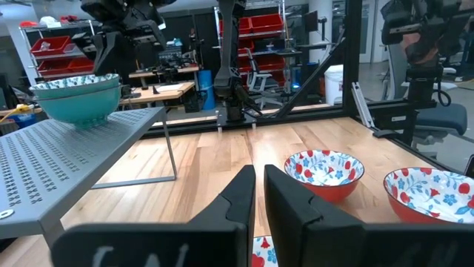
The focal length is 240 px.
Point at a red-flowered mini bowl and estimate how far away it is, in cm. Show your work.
Pixel: (328, 170)
Edge pixels: (298, 153), (355, 188)
Span in the image = √((355 − 298)² + (188 − 153)²) = 67 px
True span ≈ 11.2 cm
Depth = focal length × true span / span in the image = 240 × 11.2 / 67 = 40.1 cm
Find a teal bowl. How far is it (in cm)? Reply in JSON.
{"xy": [84, 110], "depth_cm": 34.0}
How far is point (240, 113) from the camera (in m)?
0.766
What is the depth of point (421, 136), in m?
1.463
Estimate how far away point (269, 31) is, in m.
4.344
